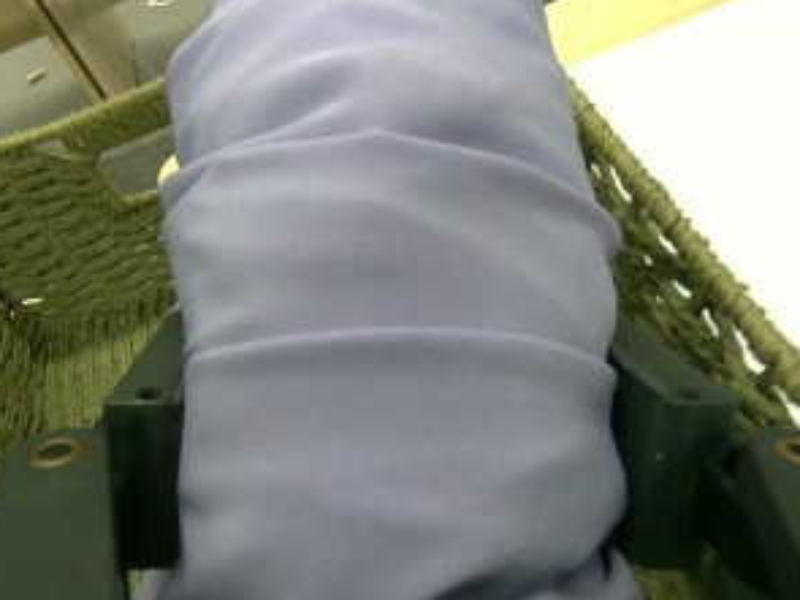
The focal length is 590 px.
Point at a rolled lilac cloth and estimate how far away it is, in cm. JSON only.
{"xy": [389, 310], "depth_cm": 6.7}
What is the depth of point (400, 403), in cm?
6.4
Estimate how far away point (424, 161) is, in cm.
6.9
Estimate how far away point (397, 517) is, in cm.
6.1
